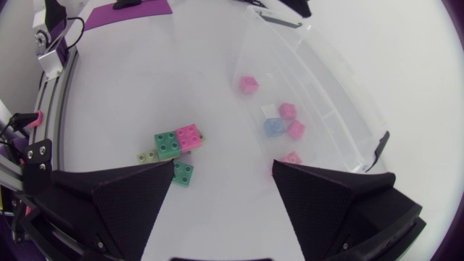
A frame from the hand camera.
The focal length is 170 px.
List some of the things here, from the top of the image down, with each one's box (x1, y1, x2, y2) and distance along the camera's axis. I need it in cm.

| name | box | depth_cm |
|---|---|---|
| purple mat | [85, 0, 173, 30] | 40.3 |
| clear plastic container | [231, 7, 387, 173] | 18.3 |
| pink toy brick | [239, 76, 259, 94] | 28.7 |
| pink toy brick | [279, 103, 297, 120] | 20.5 |
| blue translucent toy brick | [264, 118, 286, 137] | 25.0 |
| pink toy brick | [286, 120, 305, 140] | 19.5 |
| pink toy brick | [175, 124, 202, 153] | 22.7 |
| green toy brick | [154, 132, 181, 161] | 21.2 |
| green toy brick | [137, 150, 160, 165] | 21.9 |
| pink toy brick | [280, 151, 302, 164] | 22.0 |
| green toy brick | [172, 161, 194, 187] | 22.1 |

